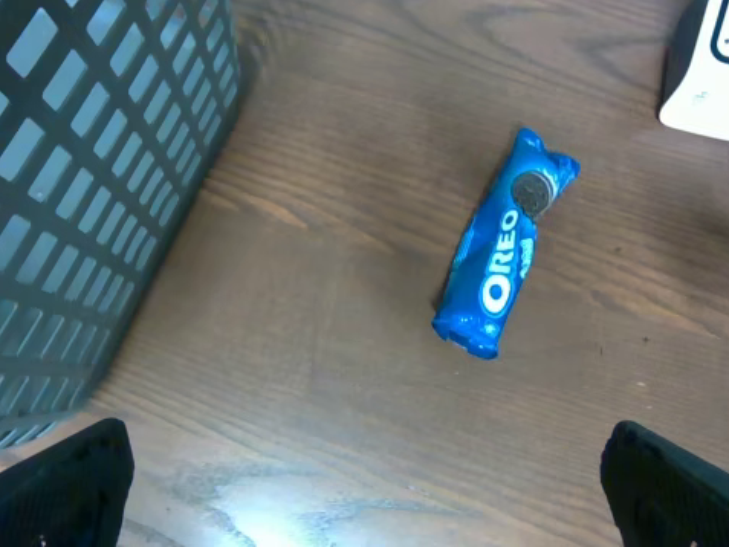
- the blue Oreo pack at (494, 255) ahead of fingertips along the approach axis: 28.2 centimeters
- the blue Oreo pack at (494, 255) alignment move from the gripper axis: right by 10.1 centimeters and down by 8.6 centimeters
